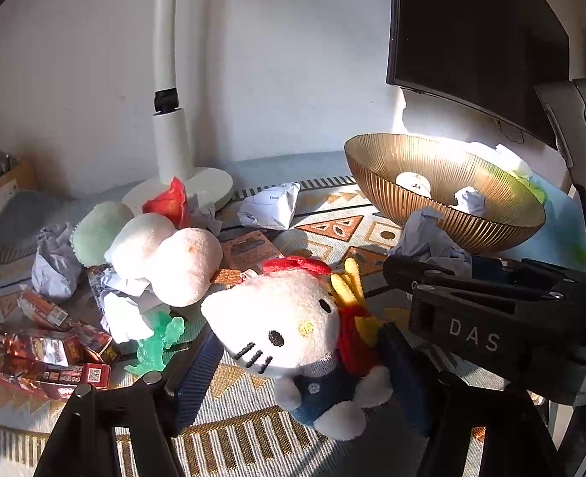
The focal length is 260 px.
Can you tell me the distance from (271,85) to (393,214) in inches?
11.30

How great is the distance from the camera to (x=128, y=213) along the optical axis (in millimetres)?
158

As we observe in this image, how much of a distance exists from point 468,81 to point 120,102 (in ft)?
1.91

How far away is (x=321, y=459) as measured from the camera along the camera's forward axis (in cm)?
9.7

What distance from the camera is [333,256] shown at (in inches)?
9.17

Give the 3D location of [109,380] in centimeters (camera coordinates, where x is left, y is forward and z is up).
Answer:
(11.4, 11.2, -8.3)

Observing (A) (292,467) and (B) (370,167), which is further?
(B) (370,167)

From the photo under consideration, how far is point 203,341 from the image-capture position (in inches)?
3.51

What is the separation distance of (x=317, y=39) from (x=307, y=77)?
0.238 ft

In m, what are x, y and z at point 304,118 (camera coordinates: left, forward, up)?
(-0.019, 0.412, 0.206)

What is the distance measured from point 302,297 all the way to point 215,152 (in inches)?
14.26

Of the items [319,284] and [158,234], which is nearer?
[319,284]

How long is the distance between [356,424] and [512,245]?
0.723 feet

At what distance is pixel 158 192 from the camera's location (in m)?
0.30

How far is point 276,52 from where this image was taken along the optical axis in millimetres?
330

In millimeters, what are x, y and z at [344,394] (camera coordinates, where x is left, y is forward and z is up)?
(-20, 87, -61)

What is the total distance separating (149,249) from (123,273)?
23 millimetres

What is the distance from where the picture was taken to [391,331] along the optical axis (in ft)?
0.33

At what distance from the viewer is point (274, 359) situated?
0.292ft

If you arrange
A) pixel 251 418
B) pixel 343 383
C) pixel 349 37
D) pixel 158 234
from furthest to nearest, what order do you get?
pixel 349 37
pixel 158 234
pixel 251 418
pixel 343 383

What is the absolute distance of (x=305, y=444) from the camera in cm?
10.5

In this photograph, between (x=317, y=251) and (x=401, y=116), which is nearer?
(x=317, y=251)

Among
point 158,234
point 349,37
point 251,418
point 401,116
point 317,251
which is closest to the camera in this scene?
point 251,418
